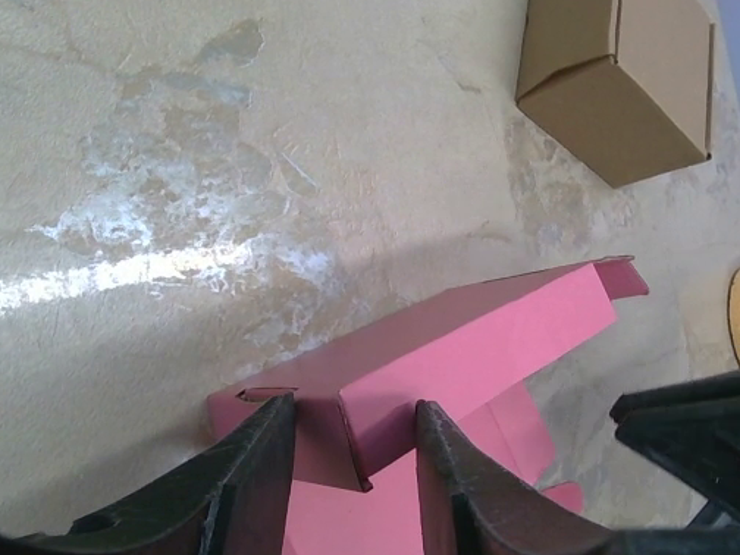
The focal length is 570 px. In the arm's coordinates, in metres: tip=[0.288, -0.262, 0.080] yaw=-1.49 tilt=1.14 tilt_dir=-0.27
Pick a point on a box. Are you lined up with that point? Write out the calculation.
Box: pixel (615, 66)
Where the gripper would land if lowered straight down: (353, 412)
Gap right in the image ≈ 0.160 m
Gap up in the image ≈ 0.171 m
Image right, in the arm's axes = (cos(yaw), sin(yaw)) = (cos(-1.49), sin(-1.49)) = (0.081, -0.997)
Image up, in the arm's axes = (-sin(yaw), cos(yaw)) = (0.997, 0.081)
Move = gap right × image right + gap up × image up = 0.160 × (0.081, -0.997) + 0.171 × (0.997, 0.081) = (0.183, -0.146) m
Goal = tip + move = (0.288, -0.262) + (0.183, -0.146) = (0.471, -0.408) m
Length of the move = √(0.183² + (-0.146)²) = 0.234 m
Lined up (within 0.02 m)? 0.234 ≥ 0.02, so no
